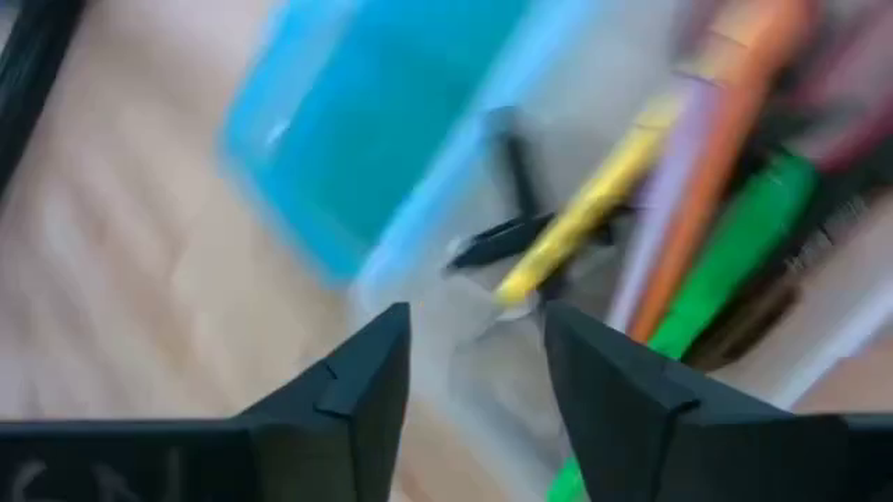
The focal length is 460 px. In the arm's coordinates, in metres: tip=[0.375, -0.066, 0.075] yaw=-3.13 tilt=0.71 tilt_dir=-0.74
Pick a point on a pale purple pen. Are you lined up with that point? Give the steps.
Pale purple pen: pixel (664, 186)
Where the gripper would land if lowered straight down: (580, 316)
Offset right in the picture ≈ 0.036 m
Offset up in the picture ≈ 0.040 m
Picture right, in the arm's axes = (cos(yaw), sin(yaw)) = (cos(-3.13), sin(-3.13)) = (-1.000, -0.012)
Picture up, in the arm's axes = (-sin(yaw), cos(yaw)) = (0.012, -1.000)
Move = offset right × picture right + offset up × picture up = 0.036 × (-1.000, -0.012) + 0.040 × (0.012, -1.000) = (-0.036, -0.040) m
Target = tip + move = (0.375, -0.066) + (-0.036, -0.040) = (0.339, -0.106) m
Length of the move = √((-0.036)² + (-0.040)²) = 0.054 m
Lined up (within 0.02 m)? 0.054 ≥ 0.02, so no
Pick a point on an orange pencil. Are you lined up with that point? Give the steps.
Orange pencil: pixel (768, 36)
Where the gripper would land if lowered straight down: (580, 316)
Offset right in the picture ≈ 0.063 m
Offset up in the picture ≈ 0.079 m
Picture right, in the arm's axes = (cos(yaw), sin(yaw)) = (cos(-3.13), sin(-3.13)) = (-1.000, -0.012)
Picture up, in the arm's axes = (-sin(yaw), cos(yaw)) = (0.012, -1.000)
Move = offset right × picture right + offset up × picture up = 0.063 × (-1.000, -0.012) + 0.079 × (0.012, -1.000) = (-0.062, -0.080) m
Target = tip + move = (0.375, -0.066) + (-0.062, -0.080) = (0.313, -0.146) m
Length of the move = √((-0.062)² + (-0.080)²) = 0.101 m
Lined up (within 0.02 m)? 0.101 ≥ 0.02, so no
